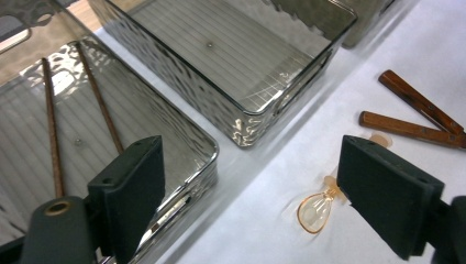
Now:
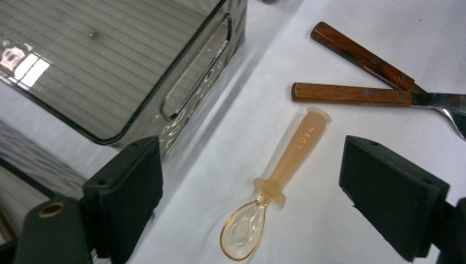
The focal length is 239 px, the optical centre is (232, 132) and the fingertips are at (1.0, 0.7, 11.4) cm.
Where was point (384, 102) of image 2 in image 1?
[436, 140]
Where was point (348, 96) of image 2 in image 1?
[407, 129]
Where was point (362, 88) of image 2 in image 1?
[419, 126]
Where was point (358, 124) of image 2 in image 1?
[413, 153]
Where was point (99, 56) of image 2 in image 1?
[211, 60]
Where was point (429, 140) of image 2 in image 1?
out of view
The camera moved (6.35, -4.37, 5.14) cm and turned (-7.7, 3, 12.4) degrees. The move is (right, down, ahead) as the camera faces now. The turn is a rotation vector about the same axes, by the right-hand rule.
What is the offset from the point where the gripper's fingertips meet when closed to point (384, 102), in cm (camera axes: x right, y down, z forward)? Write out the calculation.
Match in image 1: (436, 140)
Lens distortion: small
Corrected for the turn = (436, 140) rotated by (7.7, -3, -12.4) degrees = (412, 67)
Shift in y = 67 - 102 = -35 px
Pixels from centre = 67 - 132 = -65 px
Depth = (focal length × move down - pixels from centre × move ahead) / shift = (239 × (-4.37) - (-65) × 5.14) / (-35) = (-1044.43 - (-334.1)) / (-35) = -710.33 / (-35) = 20.3 cm
Right of the camera = (x - centre x) × depth / focal length = (384 - 232) × 20.3 / 239 = 12.9 cm
Down from the camera = (y - centre y) × depth / focal length = (102 - 132) × 20.3 / 239 = -2.5 cm
From the fingertips = (right, down, depth) - fingertips = (12.9, -2.5, 20.3) - (1.0, 0.7, 11.4) = (11.9, -3.2, 8.9) cm
Is that point where the fingertips would close? no
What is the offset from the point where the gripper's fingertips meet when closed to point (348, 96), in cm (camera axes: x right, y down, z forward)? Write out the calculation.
Match in image 1: (407, 129)
Lens distortion: small
Corrected for the turn = (407, 129) rotated by (7.7, -3, -12.4) degrees = (384, 62)
Shift in x = 384 - 348 = 36 px
Pixels from centre = 384 - 232 = 152 px
Depth = (focal length × move right - pixels from centre × move ahead) / shift = (239 × 6.35 - 152 × 5.14) / 36 = (1517.65 - 781.28) / 36 = 736.37 / 36 = 20.5 cm
Right of the camera = (x - centre x) × depth / focal length = (348 - 232) × 20.5 / 239 = 9.9 cm
Down from the camera = (y - centre y) × depth / focal length = (96 - 132) × 20.5 / 239 = -3.1 cm
From the fingertips = (right, down, depth) - fingertips = (9.9, -3.1, 20.5) - (1.0, 0.7, 11.4) = (8.9, -3.8, 9.1) cm
Is that point where the fingertips would close? no
